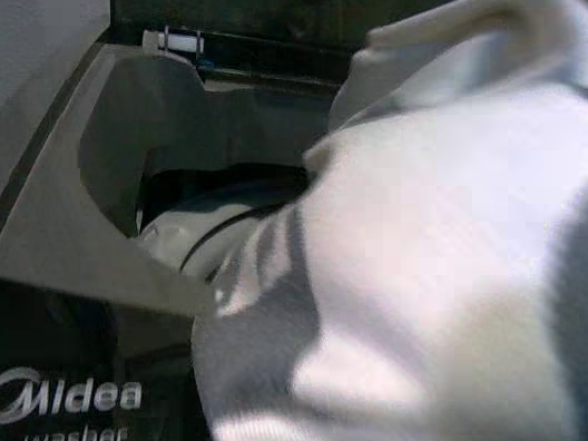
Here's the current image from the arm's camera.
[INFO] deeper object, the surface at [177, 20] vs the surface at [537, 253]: The surface at [177, 20].
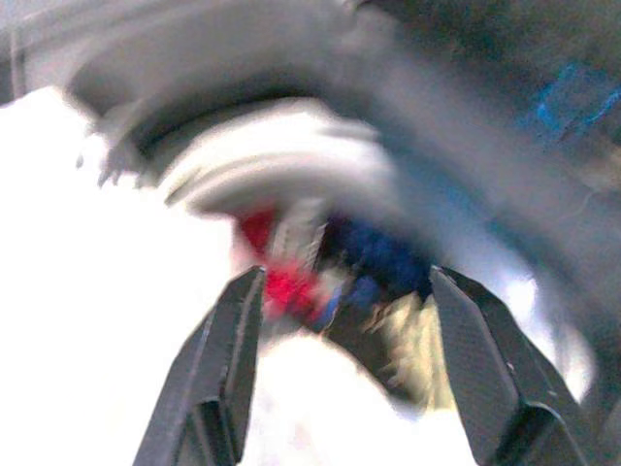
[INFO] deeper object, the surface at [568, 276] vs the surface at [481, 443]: The surface at [568, 276].
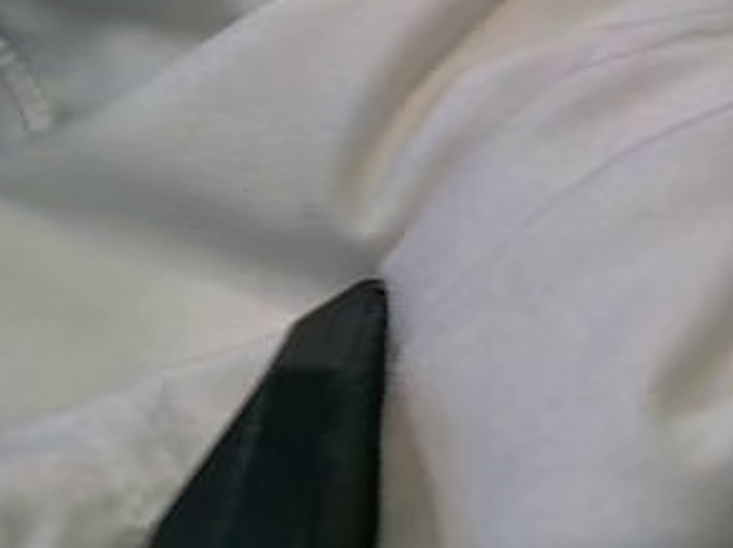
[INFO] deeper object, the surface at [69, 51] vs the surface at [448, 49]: The surface at [69, 51].
